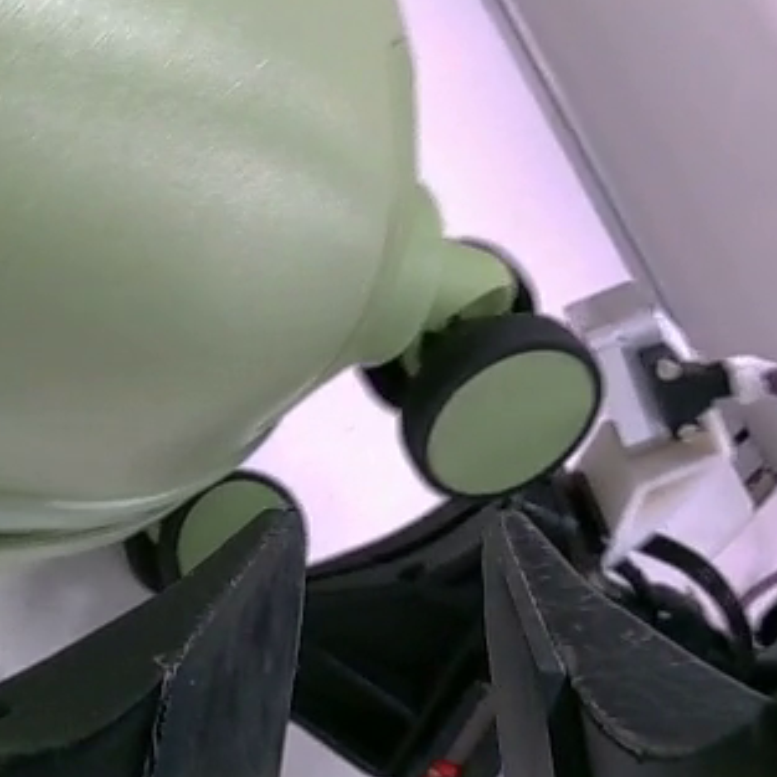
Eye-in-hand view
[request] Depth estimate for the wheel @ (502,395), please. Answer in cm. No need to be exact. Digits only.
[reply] 25
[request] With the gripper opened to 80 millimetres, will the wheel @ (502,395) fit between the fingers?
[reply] Yes
